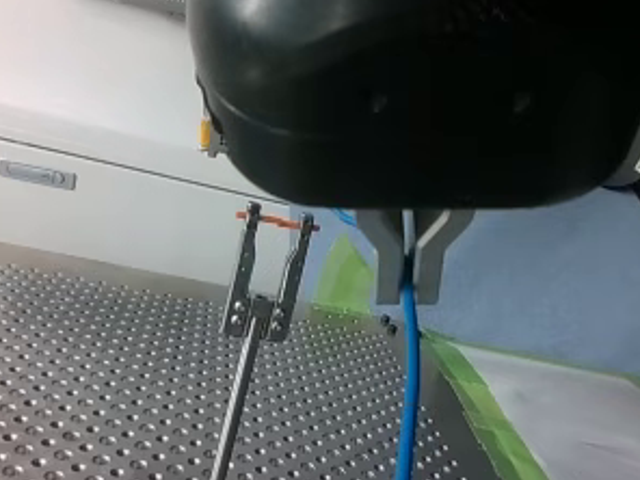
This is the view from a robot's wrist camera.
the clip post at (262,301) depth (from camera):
12.1 inches
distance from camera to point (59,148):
43.8 inches
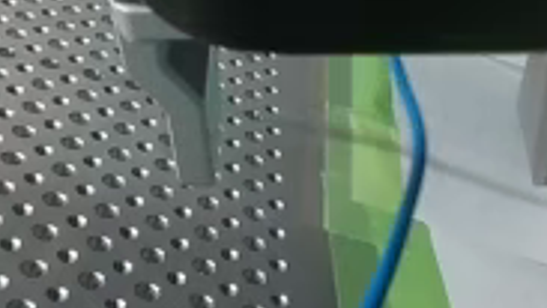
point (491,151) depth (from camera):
20.3 inches
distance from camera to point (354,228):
15.7 inches
